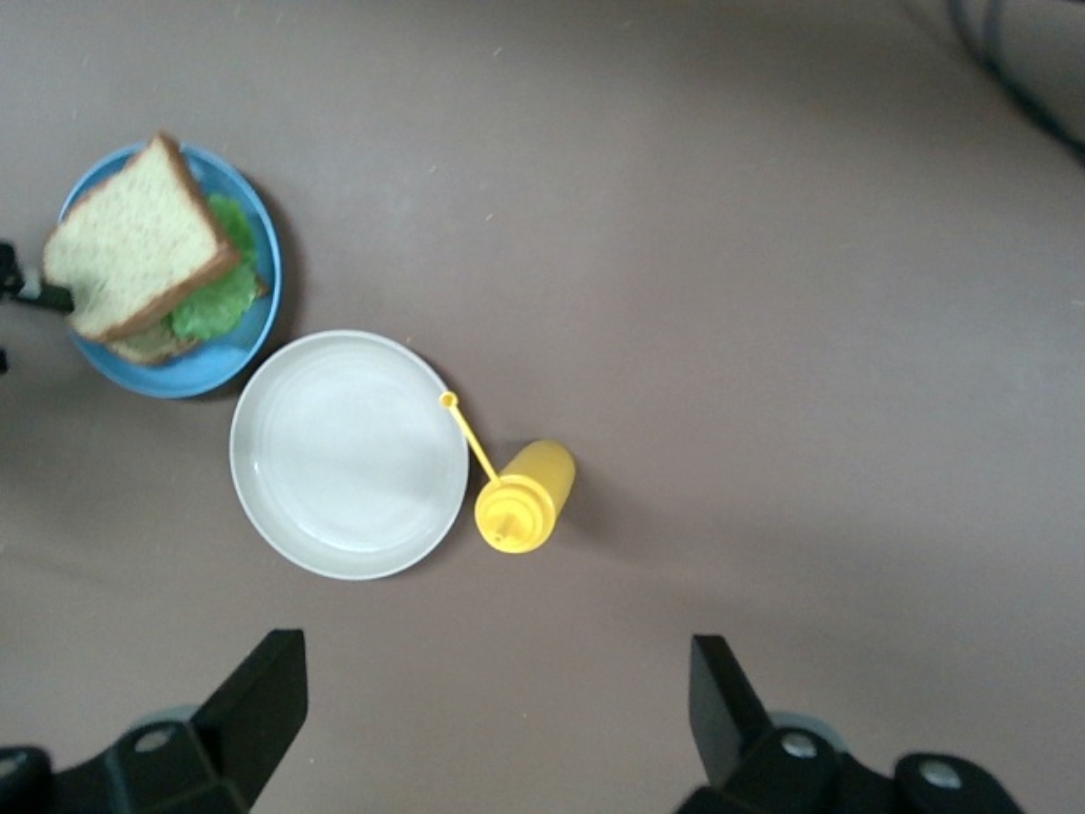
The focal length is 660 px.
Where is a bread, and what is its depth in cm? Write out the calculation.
Position in the image: (141, 241)
Endpoints: (74, 308), (203, 200)
Apparent span = √((203 − 74)² + (308 − 200)²) = 168 px
Real span ≈ 12.2 cm
Distance = focal length × real span / apparent span = 660 × 12.2 / 168 = 47.9 cm
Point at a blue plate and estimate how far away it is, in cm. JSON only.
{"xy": [205, 368], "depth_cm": 53.3}
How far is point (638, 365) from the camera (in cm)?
50.3
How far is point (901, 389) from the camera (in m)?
0.481
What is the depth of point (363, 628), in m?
0.558
